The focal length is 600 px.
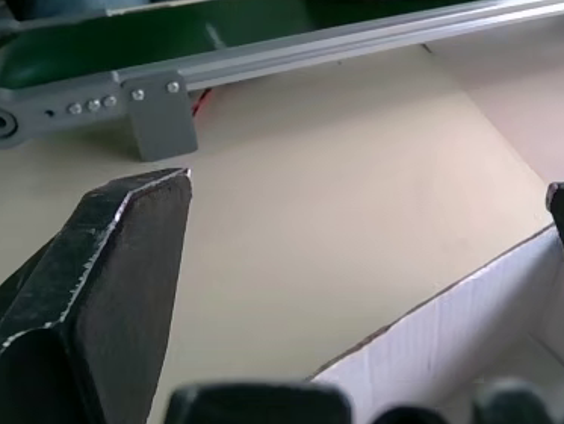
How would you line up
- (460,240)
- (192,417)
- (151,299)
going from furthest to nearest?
(460,240)
(151,299)
(192,417)

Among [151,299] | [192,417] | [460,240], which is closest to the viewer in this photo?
[192,417]

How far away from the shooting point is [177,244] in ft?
0.323

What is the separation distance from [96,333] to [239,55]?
36.4 cm

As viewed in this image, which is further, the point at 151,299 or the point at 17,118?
the point at 17,118

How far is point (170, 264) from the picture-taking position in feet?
0.307

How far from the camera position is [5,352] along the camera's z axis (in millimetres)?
59

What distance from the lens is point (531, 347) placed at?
0.288 metres

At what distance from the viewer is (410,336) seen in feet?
0.702

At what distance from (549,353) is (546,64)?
29.2 centimetres

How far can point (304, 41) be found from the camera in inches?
16.62

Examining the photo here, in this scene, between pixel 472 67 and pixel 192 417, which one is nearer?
pixel 192 417

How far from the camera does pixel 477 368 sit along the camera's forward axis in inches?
10.78

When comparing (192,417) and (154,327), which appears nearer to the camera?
(192,417)

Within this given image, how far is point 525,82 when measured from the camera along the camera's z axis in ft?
1.537

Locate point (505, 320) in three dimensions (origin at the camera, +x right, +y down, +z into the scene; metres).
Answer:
(0.099, 0.048, 0.259)

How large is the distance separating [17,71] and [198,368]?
9.03 inches

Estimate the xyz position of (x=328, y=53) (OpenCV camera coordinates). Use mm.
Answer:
(36, -118, 440)

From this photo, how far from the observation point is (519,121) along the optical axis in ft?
1.432

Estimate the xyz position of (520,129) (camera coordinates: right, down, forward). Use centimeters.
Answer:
(18.0, -6.1, 43.1)

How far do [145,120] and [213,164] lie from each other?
5.5cm

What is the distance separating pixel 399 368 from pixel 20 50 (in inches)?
13.24

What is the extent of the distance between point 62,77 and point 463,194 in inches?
10.71
